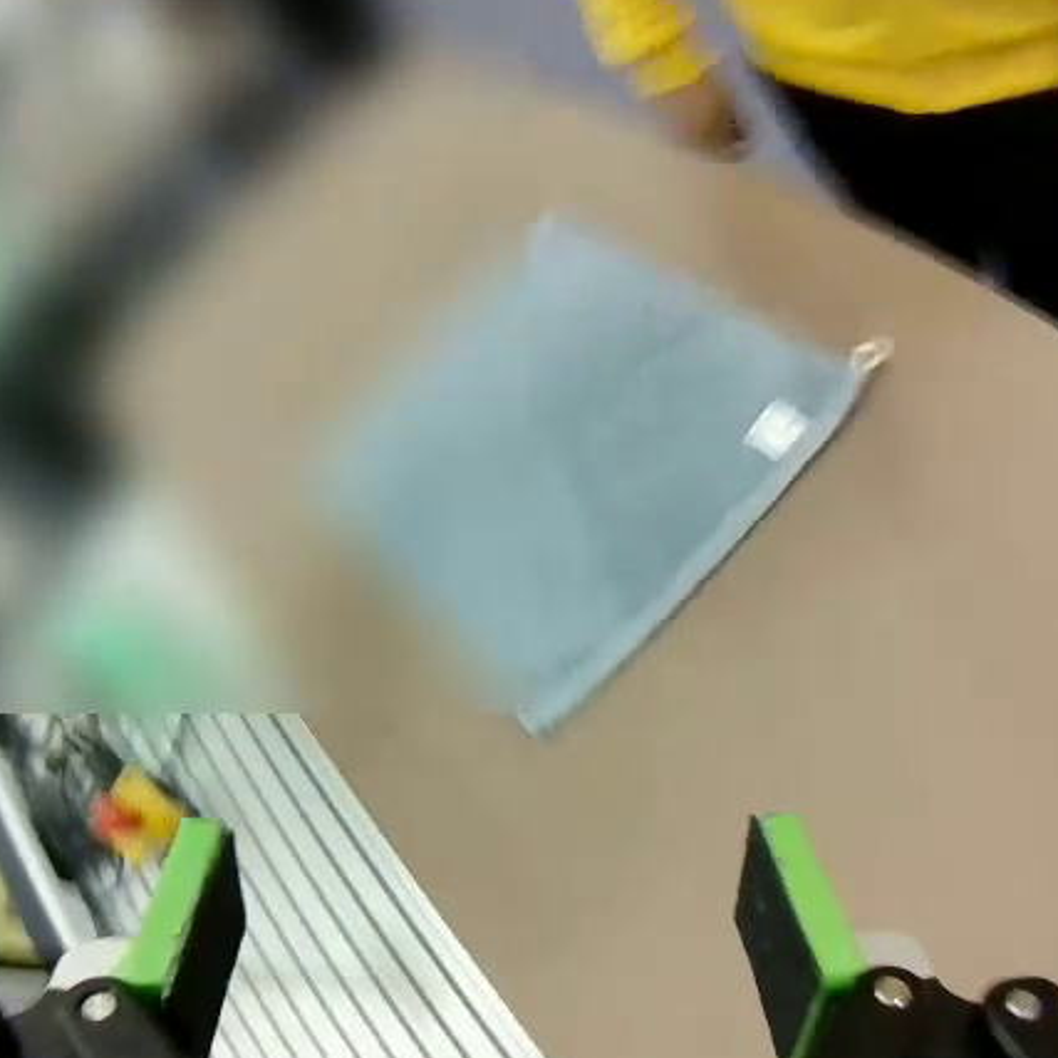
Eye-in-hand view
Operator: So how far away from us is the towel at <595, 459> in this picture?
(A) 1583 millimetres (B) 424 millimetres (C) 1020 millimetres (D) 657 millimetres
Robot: D
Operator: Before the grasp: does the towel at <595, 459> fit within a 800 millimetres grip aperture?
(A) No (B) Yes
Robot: B
